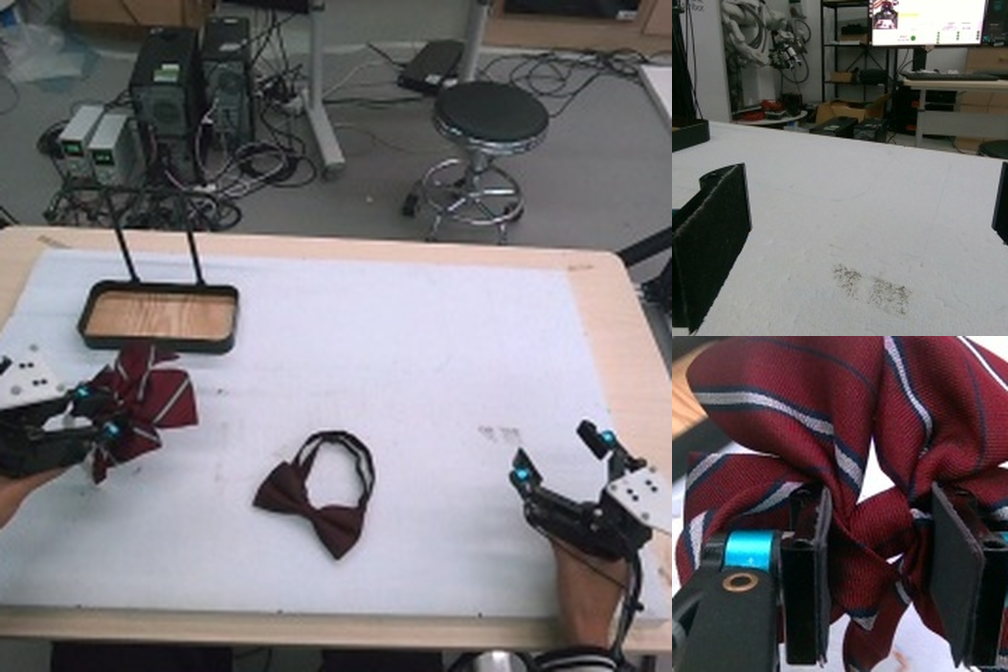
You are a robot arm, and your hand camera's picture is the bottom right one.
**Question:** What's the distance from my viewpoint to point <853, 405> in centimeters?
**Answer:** 9 centimeters or so.

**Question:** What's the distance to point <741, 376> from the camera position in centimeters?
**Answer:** Around 9 centimeters.

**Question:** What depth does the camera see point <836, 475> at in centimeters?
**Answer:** I'd estimate 10 centimeters.

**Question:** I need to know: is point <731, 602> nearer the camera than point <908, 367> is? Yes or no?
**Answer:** Yes

